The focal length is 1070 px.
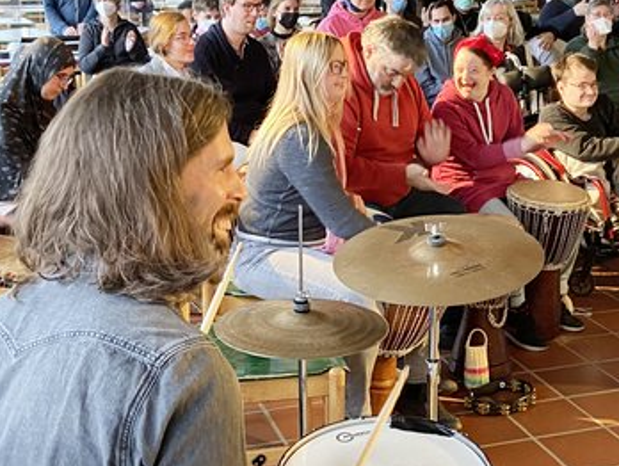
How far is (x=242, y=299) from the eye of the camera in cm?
328

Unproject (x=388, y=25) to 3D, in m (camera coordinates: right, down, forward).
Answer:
(0.28, -0.73, 3.77)

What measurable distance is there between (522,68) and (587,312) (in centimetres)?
218

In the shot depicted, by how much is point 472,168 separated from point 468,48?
0.47 m

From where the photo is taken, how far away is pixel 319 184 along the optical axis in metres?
3.15

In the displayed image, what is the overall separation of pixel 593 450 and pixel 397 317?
0.73 m

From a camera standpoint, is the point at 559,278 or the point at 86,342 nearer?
the point at 86,342

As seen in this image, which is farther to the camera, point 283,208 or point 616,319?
point 616,319

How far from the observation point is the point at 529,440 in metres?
3.35

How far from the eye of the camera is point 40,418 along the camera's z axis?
1.12 metres

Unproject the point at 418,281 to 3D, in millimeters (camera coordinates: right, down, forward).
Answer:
(246, 110, 2407)

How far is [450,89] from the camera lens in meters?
4.26

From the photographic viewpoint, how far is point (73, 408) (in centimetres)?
111

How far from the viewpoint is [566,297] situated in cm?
440

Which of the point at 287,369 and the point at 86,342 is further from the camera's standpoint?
the point at 287,369

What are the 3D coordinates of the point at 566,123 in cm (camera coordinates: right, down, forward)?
(117, -50, 483)

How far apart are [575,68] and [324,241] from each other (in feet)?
6.50

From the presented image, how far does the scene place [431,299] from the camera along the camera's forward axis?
2.34m

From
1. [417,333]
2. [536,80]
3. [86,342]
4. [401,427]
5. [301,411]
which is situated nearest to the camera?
[86,342]

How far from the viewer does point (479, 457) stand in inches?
80.7

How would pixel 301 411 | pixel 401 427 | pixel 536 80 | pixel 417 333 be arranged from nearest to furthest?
pixel 401 427 → pixel 301 411 → pixel 417 333 → pixel 536 80

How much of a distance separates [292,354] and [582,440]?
4.92 ft

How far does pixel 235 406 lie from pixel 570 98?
3992mm
